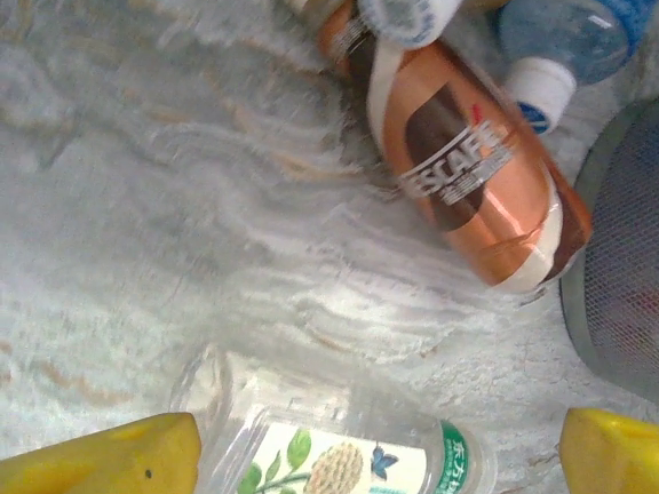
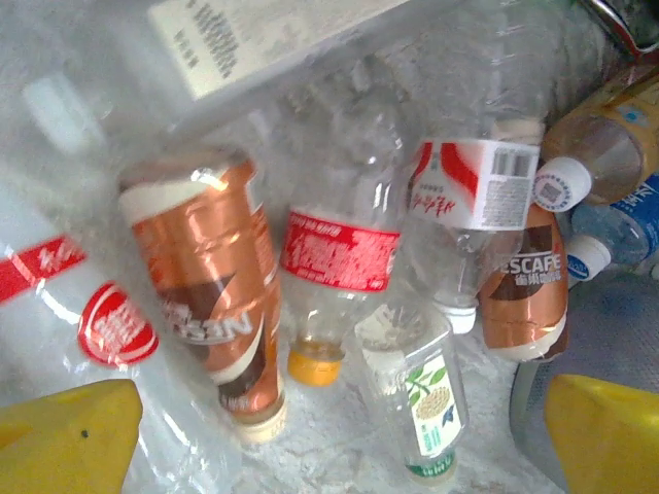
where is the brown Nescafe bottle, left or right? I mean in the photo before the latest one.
right

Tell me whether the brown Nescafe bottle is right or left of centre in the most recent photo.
left

